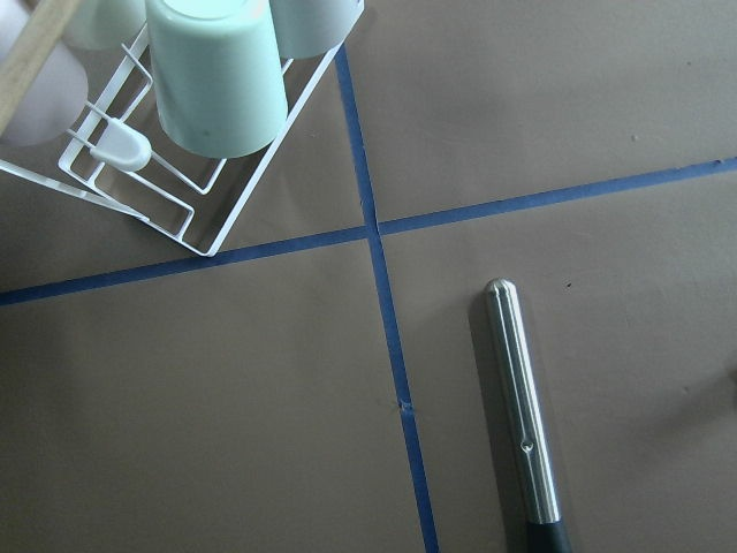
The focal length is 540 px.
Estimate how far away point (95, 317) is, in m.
0.401
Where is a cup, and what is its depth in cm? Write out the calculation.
Position in the image: (219, 83)
Edge pixels: (155, 82), (280, 69)
Apparent span = sqrt((280 - 155)^2 + (82 - 69)^2) = 126 px
Actual span ≈ 6.5 cm
Distance = focal length * actual span / apparent span = 540 * 6.5 / 126 = 27.9 cm
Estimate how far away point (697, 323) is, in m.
0.397
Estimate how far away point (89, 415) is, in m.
0.399
